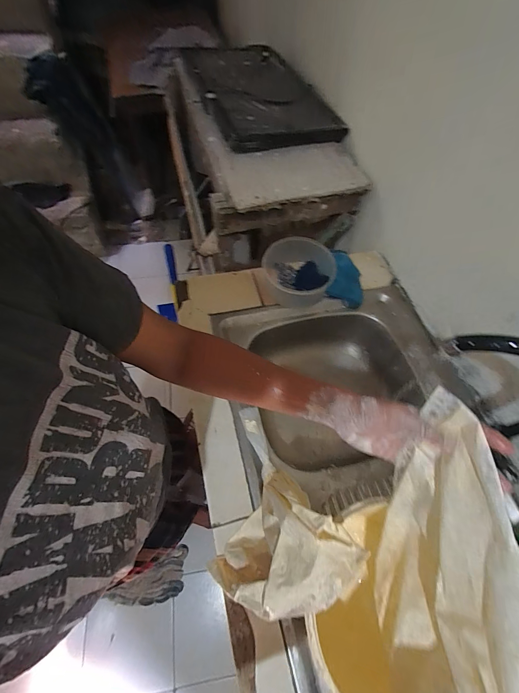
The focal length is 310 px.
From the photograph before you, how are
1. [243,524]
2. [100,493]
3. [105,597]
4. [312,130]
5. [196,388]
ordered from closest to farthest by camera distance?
[100,493], [196,388], [243,524], [312,130], [105,597]

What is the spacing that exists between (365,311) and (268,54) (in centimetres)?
96.2

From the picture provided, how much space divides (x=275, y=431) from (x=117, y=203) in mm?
1925

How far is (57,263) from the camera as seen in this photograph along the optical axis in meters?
0.221

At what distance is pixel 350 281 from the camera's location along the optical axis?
31.32 inches

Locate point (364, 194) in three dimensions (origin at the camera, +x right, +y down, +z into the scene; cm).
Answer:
(28.3, -40.9, 83.0)

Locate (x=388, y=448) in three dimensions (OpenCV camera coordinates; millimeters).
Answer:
(140, 111, 335)

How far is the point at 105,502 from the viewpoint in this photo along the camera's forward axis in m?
0.263

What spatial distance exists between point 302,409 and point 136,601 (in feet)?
4.011

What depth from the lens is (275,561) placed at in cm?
34.3

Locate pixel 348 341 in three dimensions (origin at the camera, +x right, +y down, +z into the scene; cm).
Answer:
(25.0, -1.3, 86.3)

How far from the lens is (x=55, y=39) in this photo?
1588 millimetres

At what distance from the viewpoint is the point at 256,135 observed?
0.802 metres

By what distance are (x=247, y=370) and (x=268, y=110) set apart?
0.855 meters

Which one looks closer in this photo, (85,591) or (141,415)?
(85,591)

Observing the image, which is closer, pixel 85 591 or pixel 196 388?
pixel 85 591

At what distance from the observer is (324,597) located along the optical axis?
297 millimetres

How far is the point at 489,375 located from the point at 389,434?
420 millimetres

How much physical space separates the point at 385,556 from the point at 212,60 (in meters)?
1.384

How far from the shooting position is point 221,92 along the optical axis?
35.51 inches

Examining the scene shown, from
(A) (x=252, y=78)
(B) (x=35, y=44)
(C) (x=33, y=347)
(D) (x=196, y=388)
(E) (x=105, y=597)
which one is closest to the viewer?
(C) (x=33, y=347)

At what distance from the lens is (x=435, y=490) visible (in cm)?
29.8

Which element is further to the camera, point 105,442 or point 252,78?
point 252,78
